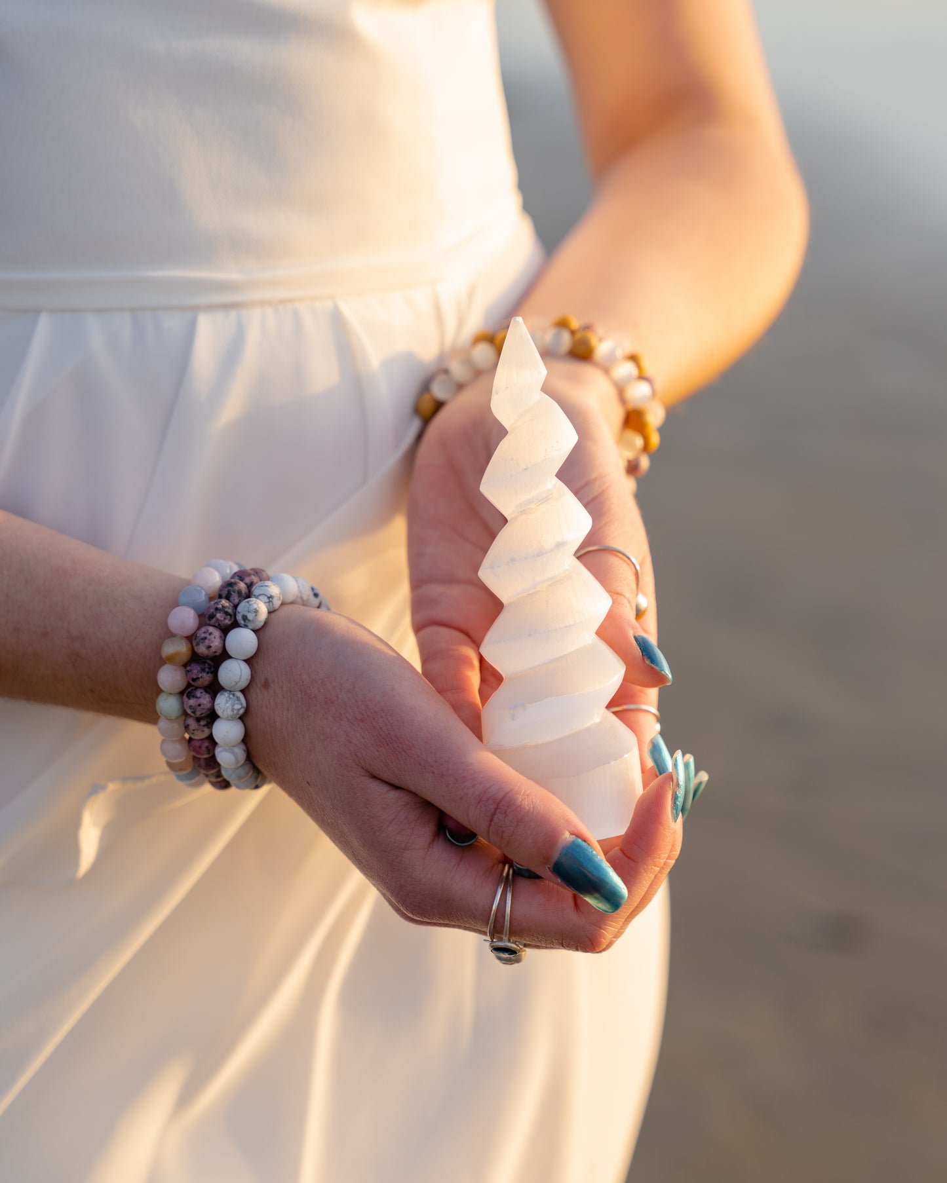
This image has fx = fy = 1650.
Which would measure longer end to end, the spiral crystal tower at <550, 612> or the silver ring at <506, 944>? the spiral crystal tower
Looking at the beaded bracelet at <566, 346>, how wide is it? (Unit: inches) 2.7 inches
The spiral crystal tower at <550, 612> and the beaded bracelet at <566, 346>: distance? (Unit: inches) 5.6 inches
